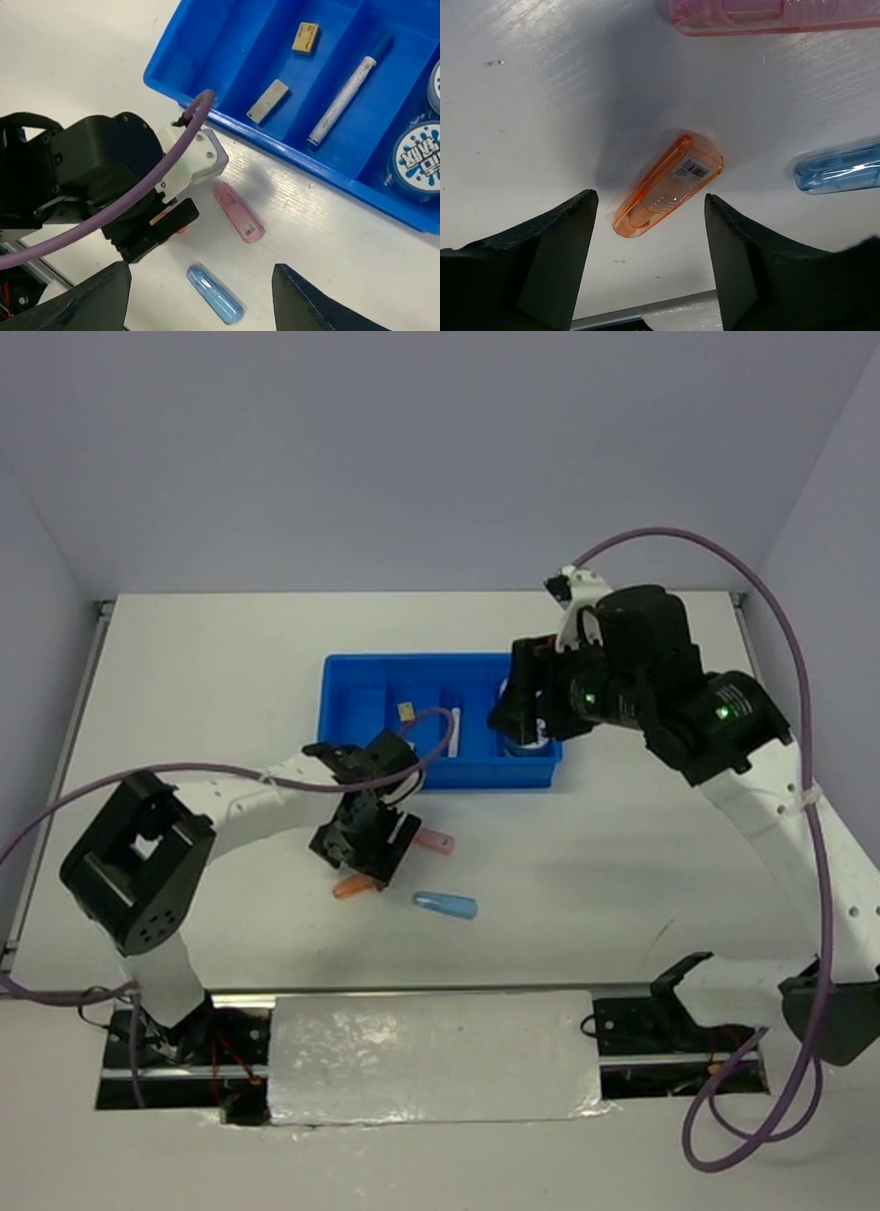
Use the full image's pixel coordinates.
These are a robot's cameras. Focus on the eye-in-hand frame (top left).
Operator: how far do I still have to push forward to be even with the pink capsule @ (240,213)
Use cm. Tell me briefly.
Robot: 21.9 cm from the fingertips.
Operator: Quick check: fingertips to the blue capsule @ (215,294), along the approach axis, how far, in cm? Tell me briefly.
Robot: Approximately 14.8 cm.
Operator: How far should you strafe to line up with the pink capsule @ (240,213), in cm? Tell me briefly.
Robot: Probably 3.5 cm to the right.
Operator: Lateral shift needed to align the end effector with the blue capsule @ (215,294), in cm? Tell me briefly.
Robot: My estimate is 0.7 cm to the right.
